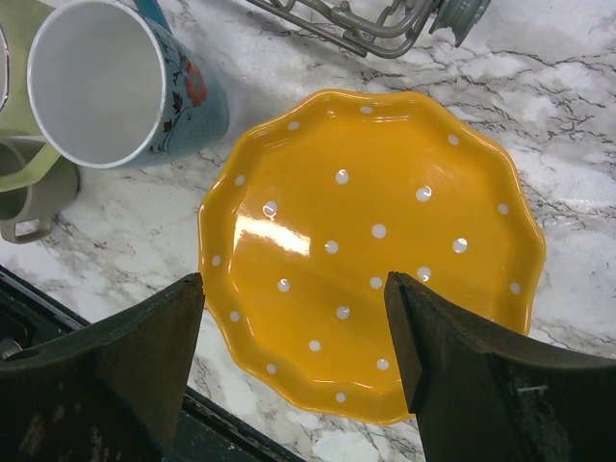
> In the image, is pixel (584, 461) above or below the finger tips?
below
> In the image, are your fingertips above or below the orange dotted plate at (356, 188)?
below
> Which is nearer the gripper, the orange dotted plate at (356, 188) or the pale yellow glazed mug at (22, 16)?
orange dotted plate
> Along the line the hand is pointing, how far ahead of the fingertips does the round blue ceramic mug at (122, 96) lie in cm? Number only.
13.7
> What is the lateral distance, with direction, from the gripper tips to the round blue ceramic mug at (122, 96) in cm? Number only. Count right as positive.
-11.2
